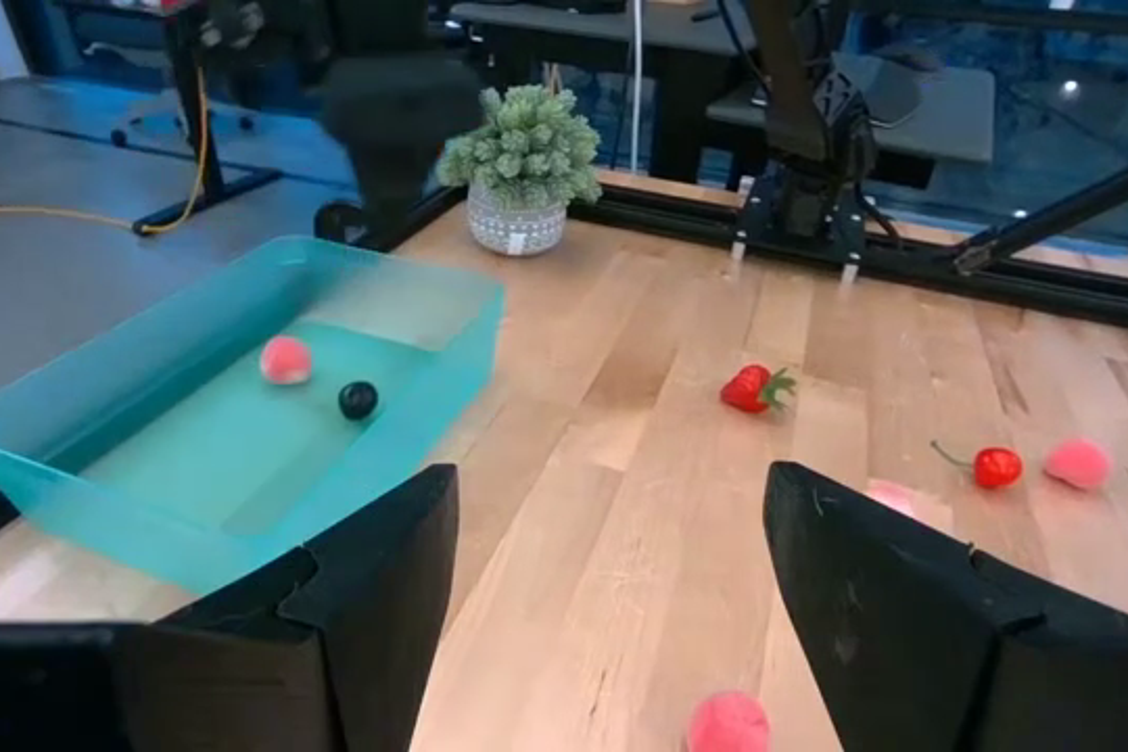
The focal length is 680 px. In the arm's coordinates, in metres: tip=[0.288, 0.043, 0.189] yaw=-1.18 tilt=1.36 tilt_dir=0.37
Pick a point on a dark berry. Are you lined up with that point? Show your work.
Dark berry: pixel (360, 397)
Going straight down, the gripper lands: below the picture
Error right in the picture ≈ -0.118 m
Error up in the picture ≈ 0.273 m
Picture right, in the arm's axes = (cos(yaw), sin(yaw)) = (cos(-1.18), sin(-1.18)) = (0.381, -0.925)
Picture up, in the arm's axes = (-sin(yaw), cos(yaw)) = (0.925, 0.381)
Move = error right × picture right + error up × picture up = -0.118 × (0.381, -0.925) + 0.273 × (0.925, 0.381) = (0.208, 0.213) m
Target = tip + move = (0.288, 0.043) + (0.208, 0.213) = (0.496, 0.256) m
Length of the move = √(0.208² + 0.213²) = 0.298 m
Lined up (within 0.02 m)? 0.298 ≥ 0.02, so no
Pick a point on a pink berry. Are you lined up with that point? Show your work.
Pink berry: pixel (289, 362)
Going straight down, the gripper lands: below the picture
Error right in the picture ≈ -0.173 m
Error up in the picture ≈ 0.306 m
Picture right, in the arm's axes = (cos(yaw), sin(yaw)) = (cos(-1.18), sin(-1.18)) = (0.381, -0.925)
Picture up, in the arm's axes = (-sin(yaw), cos(yaw)) = (0.925, 0.381)
Move = error right × picture right + error up × picture up = -0.173 × (0.381, -0.925) + 0.306 × (0.925, 0.381) = (0.217, 0.277) m
Target = tip + move = (0.288, 0.043) + (0.217, 0.277) = (0.505, 0.320) m
Length of the move = √(0.217² + 0.277²) = 0.352 m
Lined up (within 0.02 m)? 0.352 ≥ 0.02, so no
